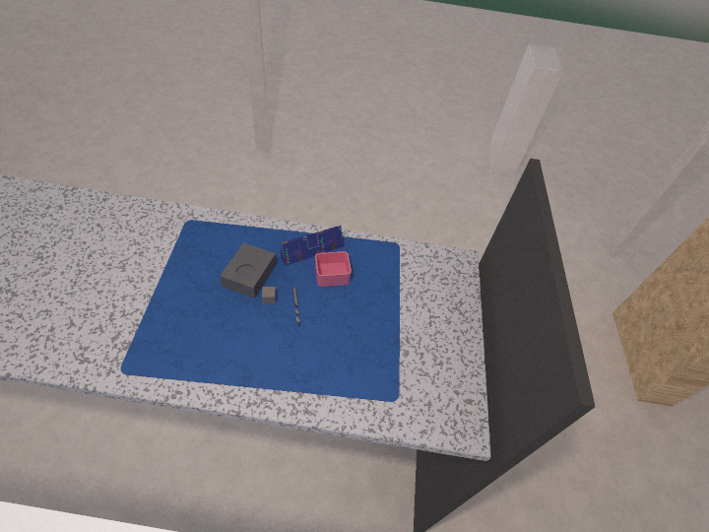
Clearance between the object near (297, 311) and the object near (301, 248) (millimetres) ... 74
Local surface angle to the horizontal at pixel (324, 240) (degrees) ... 64
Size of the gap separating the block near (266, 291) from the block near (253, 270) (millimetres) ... 11
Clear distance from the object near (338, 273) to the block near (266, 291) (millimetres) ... 99
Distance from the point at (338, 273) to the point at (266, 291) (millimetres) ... 180
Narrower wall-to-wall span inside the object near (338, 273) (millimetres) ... 64
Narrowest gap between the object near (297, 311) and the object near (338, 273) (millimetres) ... 51
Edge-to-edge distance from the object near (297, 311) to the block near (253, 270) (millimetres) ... 67
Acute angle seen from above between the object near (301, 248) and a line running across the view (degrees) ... 27
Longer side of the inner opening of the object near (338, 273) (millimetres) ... 73
